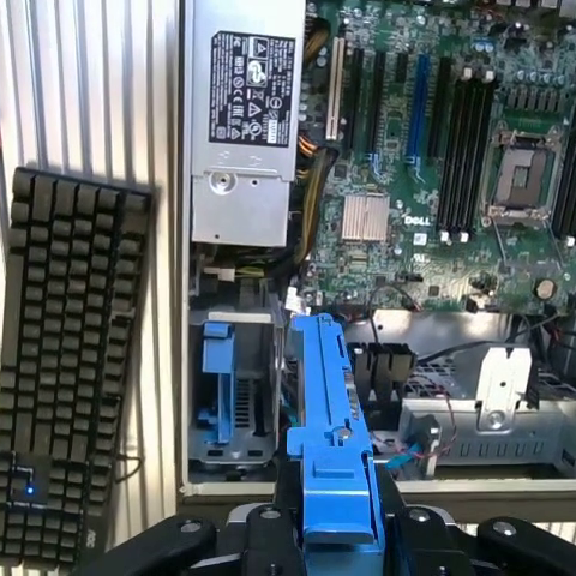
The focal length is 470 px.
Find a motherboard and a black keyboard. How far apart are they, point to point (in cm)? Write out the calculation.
Motherboard: at (468, 117), depth: about 45.6 cm
Black keyboard: at (78, 233), depth: about 44.5 cm
Gap across the image: about 39.0 cm
Depth gap = 45.6 - 44.5 = 1.1 cm
Total distance = sqrt(gap across the image^2 + depth gap^2) = sqrt(39.0^2 + 1.1^2) = 39.0 cm
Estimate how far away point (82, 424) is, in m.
0.492
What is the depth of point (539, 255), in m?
0.503
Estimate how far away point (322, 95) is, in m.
0.434
